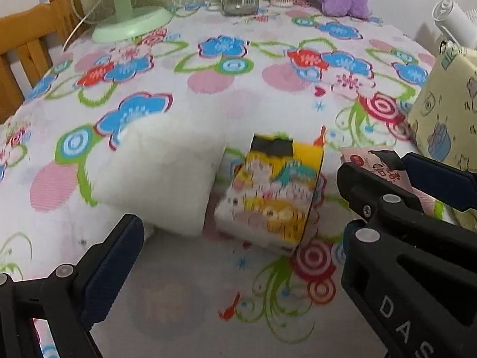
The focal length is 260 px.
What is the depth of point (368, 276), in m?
0.057
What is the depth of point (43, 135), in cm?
23.6
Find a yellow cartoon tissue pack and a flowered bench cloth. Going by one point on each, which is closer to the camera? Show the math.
Yellow cartoon tissue pack: pixel (263, 208), depth ≈ 14.7 cm
Flowered bench cloth: pixel (212, 316), depth ≈ 12.3 cm
Depths: 12.3 < 14.7
Closer to the camera: flowered bench cloth
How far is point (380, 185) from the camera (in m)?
0.097
